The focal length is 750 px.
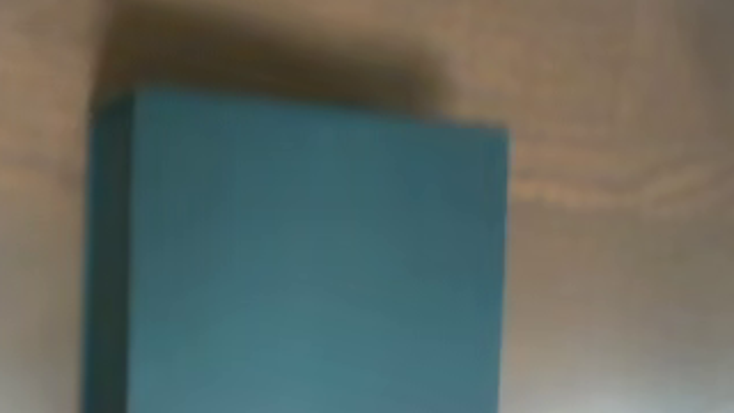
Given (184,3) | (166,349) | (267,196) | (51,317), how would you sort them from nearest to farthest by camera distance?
1. (166,349)
2. (267,196)
3. (51,317)
4. (184,3)

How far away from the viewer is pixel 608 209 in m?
0.576

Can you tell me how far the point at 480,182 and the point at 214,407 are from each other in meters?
0.177

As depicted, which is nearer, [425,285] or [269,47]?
[425,285]

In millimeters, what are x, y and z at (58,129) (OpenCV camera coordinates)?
(-153, -39, 355)

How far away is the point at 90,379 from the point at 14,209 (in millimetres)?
91

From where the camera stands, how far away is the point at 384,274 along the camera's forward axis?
1.182ft

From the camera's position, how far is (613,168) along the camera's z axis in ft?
1.897

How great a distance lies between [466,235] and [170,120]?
164 millimetres

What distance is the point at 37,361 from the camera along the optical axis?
34.9cm

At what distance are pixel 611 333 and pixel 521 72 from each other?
209 millimetres

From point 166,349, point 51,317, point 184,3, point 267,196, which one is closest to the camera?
point 166,349

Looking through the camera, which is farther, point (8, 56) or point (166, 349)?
point (8, 56)

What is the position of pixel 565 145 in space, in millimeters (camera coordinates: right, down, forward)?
(136, -42, 551)

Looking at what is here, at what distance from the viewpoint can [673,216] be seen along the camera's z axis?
24.30 inches

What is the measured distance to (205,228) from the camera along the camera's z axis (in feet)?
1.015

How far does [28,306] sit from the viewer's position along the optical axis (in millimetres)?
346

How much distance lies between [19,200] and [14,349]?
73 mm

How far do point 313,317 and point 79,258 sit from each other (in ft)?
0.410

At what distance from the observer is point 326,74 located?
0.441 m

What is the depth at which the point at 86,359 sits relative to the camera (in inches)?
14.18

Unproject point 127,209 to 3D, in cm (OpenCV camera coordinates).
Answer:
(-9.9, 0.1, 29.7)

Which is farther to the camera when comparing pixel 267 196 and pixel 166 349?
pixel 267 196
